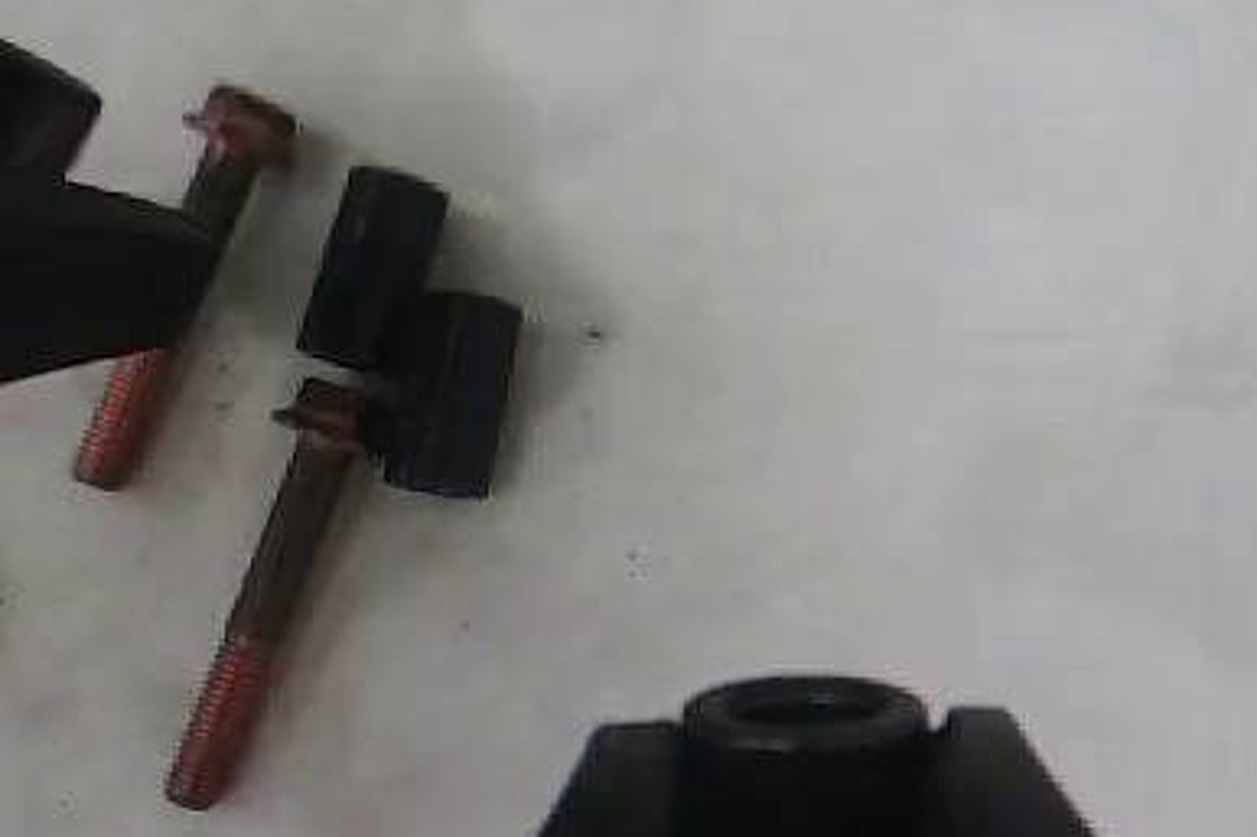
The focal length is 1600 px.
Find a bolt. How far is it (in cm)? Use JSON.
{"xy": [330, 411], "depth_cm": 27.1}
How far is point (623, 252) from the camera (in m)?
0.283
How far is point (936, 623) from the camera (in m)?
0.265
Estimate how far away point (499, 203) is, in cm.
28.8
